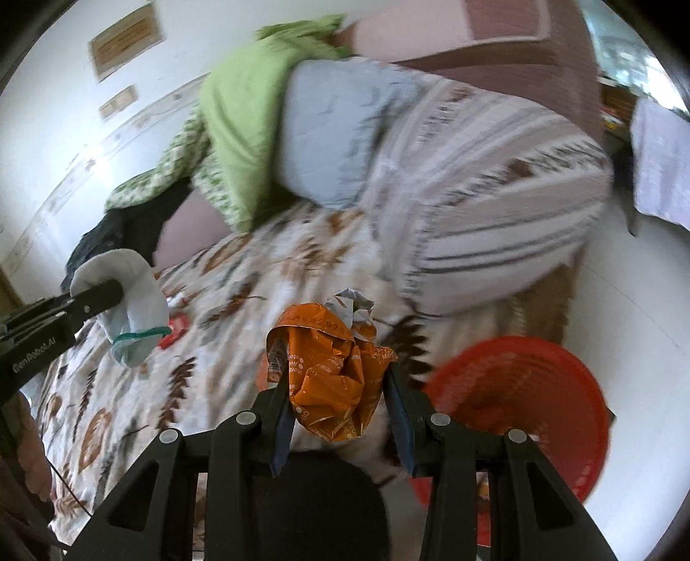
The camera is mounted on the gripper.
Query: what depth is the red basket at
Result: About 24.5 cm
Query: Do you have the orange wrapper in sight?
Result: Yes
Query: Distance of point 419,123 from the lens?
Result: About 39.4 cm
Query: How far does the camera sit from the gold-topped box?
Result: Not found
